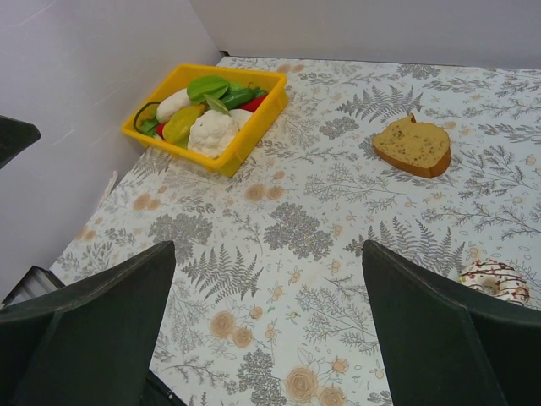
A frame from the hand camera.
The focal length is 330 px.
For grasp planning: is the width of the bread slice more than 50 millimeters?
yes
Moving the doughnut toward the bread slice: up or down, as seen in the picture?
up
